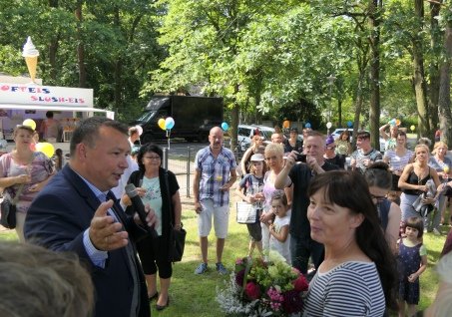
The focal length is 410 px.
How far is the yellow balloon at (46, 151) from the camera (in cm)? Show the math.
Opposite edges: (36, 144), (54, 154)
Physical size ≈ 33.1 cm
Size in pixels = √((54 − 36)² + (154 − 144)²) = 21 px
Depth = focal length × physical size / size in pixels = 410 × 33.1 / 21 = 646.2 cm
